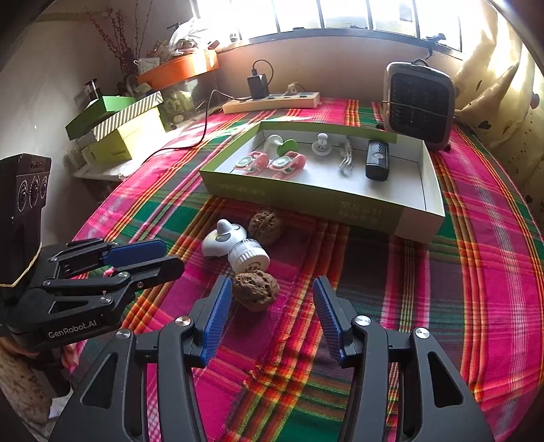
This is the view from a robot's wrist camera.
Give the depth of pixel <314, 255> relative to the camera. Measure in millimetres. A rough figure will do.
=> about 163 millimetres
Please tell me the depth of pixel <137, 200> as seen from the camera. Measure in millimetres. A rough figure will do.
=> about 278 millimetres
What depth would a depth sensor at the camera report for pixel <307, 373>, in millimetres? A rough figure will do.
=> about 104 millimetres
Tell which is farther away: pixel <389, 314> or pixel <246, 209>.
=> pixel <246, 209>
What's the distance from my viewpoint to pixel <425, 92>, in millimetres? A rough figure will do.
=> about 186 millimetres
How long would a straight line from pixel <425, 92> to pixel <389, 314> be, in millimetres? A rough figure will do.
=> about 293 millimetres
